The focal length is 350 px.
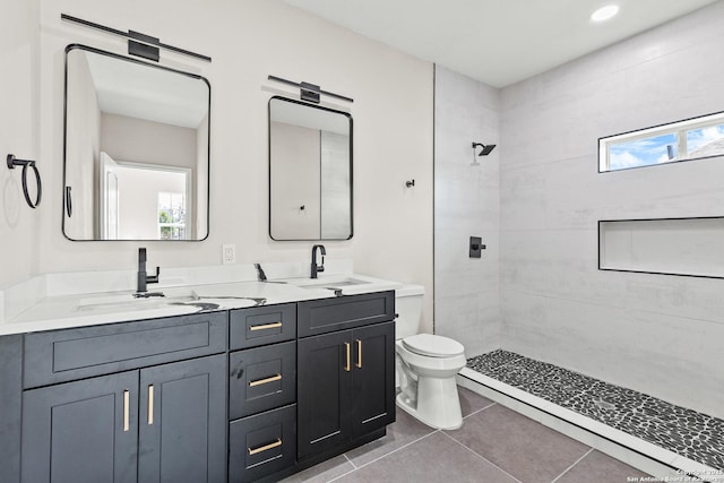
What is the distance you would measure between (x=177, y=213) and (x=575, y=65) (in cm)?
323

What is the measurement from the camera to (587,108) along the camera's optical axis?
2.80 m

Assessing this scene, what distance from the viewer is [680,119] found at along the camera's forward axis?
7.62 ft

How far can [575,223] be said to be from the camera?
2.88 meters

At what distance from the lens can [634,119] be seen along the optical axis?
2.54m

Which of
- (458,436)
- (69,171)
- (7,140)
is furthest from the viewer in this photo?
(458,436)

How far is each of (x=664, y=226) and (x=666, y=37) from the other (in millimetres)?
1302

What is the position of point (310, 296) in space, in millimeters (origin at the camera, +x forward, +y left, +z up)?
(1667, 249, -268)

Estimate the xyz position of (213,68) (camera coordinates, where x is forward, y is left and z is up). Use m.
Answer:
(1.97, 0.85, 0.99)

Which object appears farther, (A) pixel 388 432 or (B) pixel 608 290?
(B) pixel 608 290

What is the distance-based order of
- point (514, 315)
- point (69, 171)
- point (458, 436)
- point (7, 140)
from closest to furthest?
1. point (7, 140)
2. point (69, 171)
3. point (458, 436)
4. point (514, 315)

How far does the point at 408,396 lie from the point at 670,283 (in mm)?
1967

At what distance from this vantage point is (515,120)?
10.9 ft

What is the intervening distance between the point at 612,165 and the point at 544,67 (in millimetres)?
1030

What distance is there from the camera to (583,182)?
9.26ft

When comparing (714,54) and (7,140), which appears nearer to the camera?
(7,140)

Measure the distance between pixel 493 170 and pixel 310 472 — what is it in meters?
2.95

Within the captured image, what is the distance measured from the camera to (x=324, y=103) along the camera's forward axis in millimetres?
2377

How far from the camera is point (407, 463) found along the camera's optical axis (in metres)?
1.80

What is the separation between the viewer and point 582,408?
88.3 inches

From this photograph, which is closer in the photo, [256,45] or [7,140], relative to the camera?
[7,140]

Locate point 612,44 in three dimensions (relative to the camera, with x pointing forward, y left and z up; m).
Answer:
(2.65, -1.92, 1.51)

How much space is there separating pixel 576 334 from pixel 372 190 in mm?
2070
